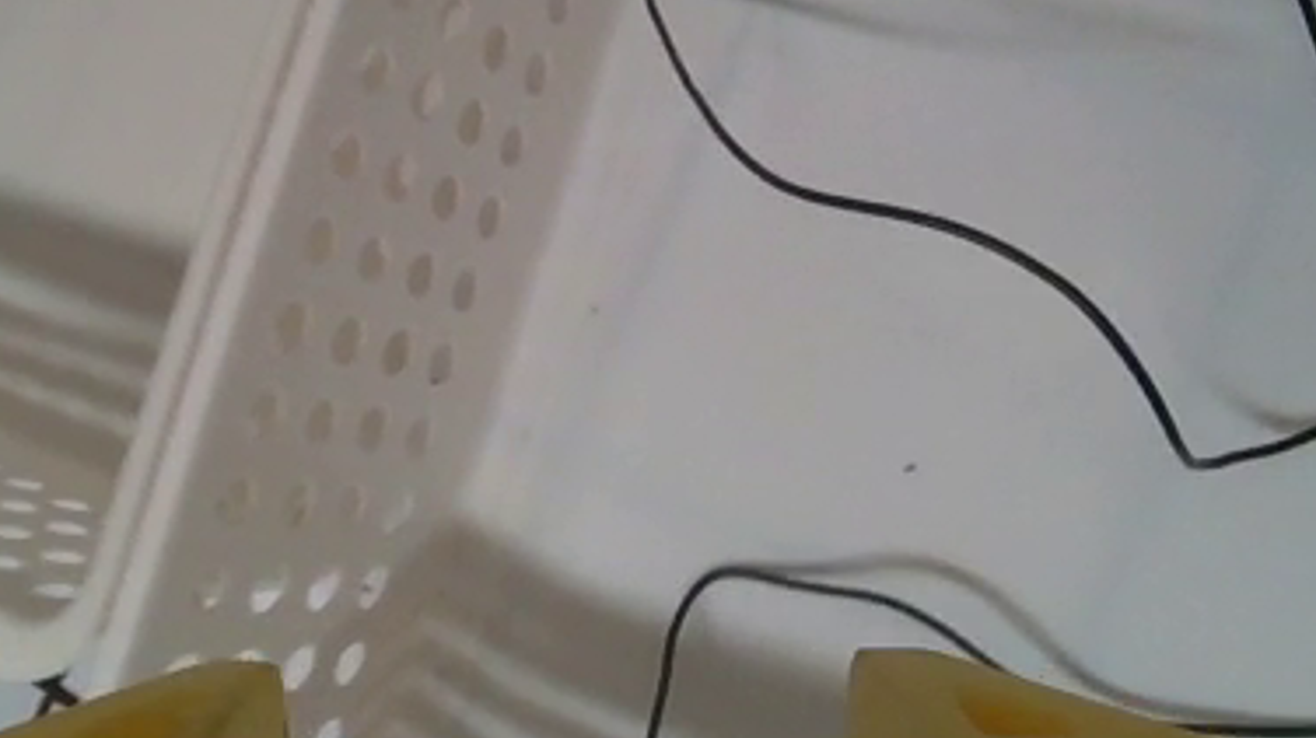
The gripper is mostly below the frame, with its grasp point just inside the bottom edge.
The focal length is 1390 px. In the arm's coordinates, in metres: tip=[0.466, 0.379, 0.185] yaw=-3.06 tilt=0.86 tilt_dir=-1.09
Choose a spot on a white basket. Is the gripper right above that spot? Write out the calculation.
White basket: at (530, 369)
Going straight down, the gripper lands at: (964, 680)
Error right in the image: about -0.078 m
Error up in the image: about 0.062 m
Image right, in the arm's axes = (cos(yaw), sin(yaw)) = (cos(-3.06), sin(-3.06)) = (-0.997, -0.082)
Image up, in the arm's axes = (-sin(yaw), cos(yaw)) = (0.082, -0.997)
Move = error right * image right + error up * image up = -0.078 * (-0.997, -0.082) + 0.062 * (0.082, -0.997) = (0.083, -0.055) m
Goal = tip + move = (0.466, 0.379) + (0.083, -0.055) = (0.549, 0.324) m
Distance to move = sqrt(0.083^2 + (-0.055)^2) = 0.100 m
Lined up (within 0.02 m)? 0.100 >= 0.02, so no
